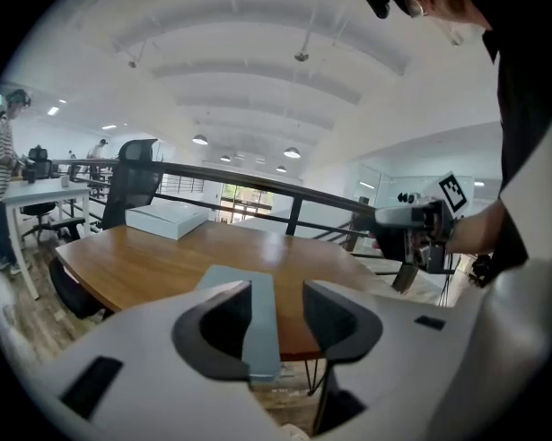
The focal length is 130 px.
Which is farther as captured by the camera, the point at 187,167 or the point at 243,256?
the point at 187,167

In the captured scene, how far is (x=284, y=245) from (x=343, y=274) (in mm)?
269

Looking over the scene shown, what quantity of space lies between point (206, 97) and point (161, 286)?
17.083 ft

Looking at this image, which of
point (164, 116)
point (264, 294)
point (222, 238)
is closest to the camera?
point (264, 294)

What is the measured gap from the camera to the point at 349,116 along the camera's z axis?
2811 mm

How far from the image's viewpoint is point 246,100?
319.2 cm

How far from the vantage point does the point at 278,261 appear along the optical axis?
442mm

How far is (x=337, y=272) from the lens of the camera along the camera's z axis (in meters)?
0.43

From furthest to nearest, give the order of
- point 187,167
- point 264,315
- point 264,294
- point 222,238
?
point 187,167 > point 222,238 > point 264,294 > point 264,315

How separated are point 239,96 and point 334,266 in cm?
475.3

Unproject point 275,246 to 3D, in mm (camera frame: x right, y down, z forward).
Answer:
(-4, 110, 552)

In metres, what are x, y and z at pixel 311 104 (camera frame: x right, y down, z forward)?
(0.994, -3.187, 2.938)

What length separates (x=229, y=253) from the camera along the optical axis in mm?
415

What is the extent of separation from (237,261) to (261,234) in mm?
298

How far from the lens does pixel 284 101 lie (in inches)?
119.81

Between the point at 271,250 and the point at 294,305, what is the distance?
26.7cm

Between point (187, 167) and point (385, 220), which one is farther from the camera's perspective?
point (187, 167)

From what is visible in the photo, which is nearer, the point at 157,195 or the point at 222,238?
the point at 222,238

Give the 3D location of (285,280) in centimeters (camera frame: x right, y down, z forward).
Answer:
(2.6, 15.9, 34.4)

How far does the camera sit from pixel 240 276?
0.29 meters

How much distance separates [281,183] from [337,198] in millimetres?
393

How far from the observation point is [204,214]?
24.11 inches

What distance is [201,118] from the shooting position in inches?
161.61
